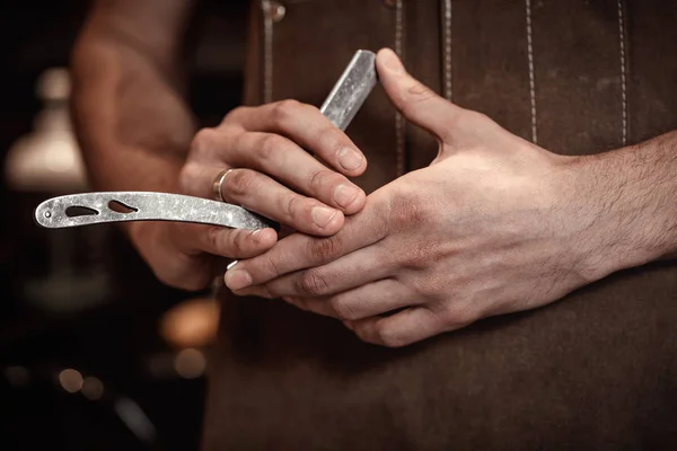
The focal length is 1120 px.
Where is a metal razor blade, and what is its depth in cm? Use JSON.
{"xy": [196, 205], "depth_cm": 56.0}
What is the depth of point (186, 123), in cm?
79.7
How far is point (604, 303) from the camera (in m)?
0.631
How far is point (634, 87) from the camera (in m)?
0.622
